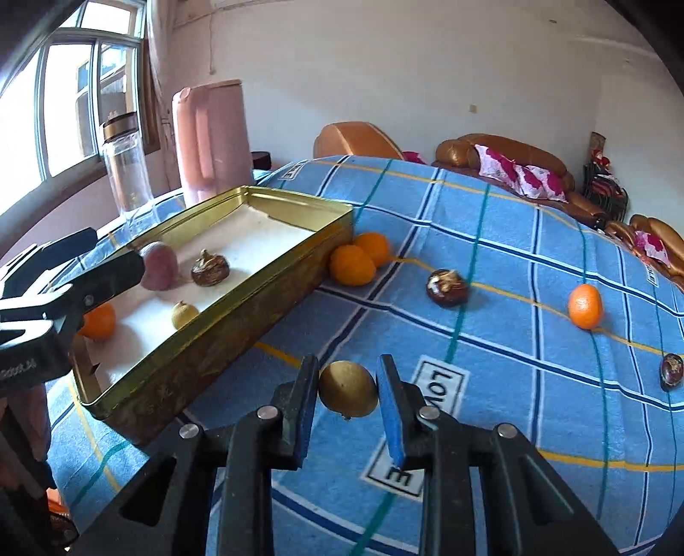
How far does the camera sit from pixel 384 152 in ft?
3.647

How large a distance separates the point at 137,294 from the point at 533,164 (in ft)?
10.670

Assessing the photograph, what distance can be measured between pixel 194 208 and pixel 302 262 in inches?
7.77

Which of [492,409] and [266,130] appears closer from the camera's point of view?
[492,409]

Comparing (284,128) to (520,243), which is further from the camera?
(284,128)

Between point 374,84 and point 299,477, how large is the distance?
8.672ft

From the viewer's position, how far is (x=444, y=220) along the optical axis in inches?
12.09

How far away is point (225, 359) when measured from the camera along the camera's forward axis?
0.165 m

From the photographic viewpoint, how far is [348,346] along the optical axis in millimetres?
184

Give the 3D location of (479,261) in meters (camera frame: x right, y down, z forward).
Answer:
(0.151, -0.037, 0.267)

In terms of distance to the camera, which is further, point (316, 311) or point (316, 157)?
point (316, 157)

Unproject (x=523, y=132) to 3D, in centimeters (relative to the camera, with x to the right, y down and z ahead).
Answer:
(209.6, -190.2, 209.5)

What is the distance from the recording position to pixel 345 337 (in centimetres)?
19.1

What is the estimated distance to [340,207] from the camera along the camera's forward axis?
0.265 meters

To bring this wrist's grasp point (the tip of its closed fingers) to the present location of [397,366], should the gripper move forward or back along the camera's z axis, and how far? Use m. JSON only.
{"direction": "forward", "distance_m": 0.041}

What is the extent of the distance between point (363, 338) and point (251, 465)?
142 millimetres

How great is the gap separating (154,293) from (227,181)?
235mm

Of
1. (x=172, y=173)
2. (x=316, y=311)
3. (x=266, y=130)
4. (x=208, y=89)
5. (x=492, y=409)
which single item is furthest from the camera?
(x=266, y=130)

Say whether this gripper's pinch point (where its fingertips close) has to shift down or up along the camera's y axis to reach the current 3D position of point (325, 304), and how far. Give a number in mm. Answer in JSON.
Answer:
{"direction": "up", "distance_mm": 28}

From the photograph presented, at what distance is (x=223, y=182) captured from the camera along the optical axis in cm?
36.4

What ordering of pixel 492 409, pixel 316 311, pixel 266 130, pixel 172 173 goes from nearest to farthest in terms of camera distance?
pixel 492 409
pixel 316 311
pixel 172 173
pixel 266 130

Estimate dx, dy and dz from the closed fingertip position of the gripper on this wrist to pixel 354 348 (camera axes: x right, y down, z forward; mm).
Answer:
(5, 1, 53)

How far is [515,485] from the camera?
41 millimetres

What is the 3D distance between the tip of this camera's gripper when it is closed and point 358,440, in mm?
45

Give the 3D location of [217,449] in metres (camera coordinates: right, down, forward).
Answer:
(-0.038, 0.046, 0.061)

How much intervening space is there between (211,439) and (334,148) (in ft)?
4.887

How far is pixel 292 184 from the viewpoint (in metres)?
0.393
